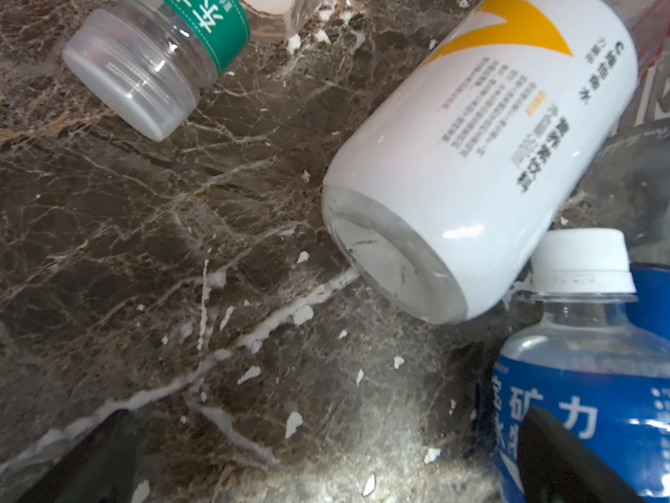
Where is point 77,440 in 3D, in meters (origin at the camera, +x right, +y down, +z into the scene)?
(-0.087, 0.058, 0.149)

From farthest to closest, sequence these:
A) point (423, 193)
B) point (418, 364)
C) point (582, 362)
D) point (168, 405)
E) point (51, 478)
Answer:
point (418, 364) > point (168, 405) > point (582, 362) > point (423, 193) > point (51, 478)

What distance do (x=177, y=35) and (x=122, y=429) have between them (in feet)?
0.335

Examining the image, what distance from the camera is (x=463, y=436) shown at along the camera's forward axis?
7.01 inches

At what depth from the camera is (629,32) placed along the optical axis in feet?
0.466

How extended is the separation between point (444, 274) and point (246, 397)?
0.089m

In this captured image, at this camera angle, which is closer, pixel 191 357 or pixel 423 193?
pixel 423 193

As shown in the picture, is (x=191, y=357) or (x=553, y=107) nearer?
(x=553, y=107)

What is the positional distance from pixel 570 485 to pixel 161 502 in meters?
0.129

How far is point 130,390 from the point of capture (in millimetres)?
154

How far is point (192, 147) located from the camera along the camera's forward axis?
0.165 m

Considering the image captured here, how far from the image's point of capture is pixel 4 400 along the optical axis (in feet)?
0.478

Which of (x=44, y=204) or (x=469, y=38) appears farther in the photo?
(x=44, y=204)

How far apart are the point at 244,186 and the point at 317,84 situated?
5.4cm

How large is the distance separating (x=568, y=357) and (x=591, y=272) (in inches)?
1.13

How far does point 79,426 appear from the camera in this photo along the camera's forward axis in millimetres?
150

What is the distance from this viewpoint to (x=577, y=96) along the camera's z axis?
124 millimetres

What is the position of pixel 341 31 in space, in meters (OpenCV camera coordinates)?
(0.003, -0.095, 0.184)

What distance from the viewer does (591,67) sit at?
0.127 meters

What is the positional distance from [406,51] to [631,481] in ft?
0.541

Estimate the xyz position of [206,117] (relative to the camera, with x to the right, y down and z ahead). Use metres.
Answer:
(-0.053, -0.052, 0.167)

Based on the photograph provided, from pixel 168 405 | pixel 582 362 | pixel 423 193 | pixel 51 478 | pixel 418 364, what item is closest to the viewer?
pixel 51 478

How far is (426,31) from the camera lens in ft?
0.633
